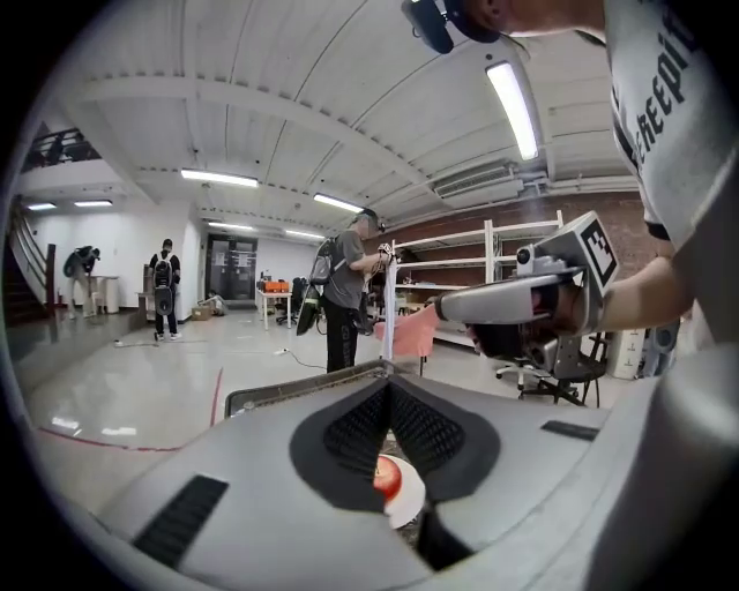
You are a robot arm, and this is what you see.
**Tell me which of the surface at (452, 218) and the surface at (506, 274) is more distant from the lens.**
the surface at (452, 218)

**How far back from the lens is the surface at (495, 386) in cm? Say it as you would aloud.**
one hundred forty-six centimetres

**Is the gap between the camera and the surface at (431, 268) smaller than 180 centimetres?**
no

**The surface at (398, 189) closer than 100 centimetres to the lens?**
no

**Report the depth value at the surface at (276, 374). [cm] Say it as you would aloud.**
one hundred sixty centimetres

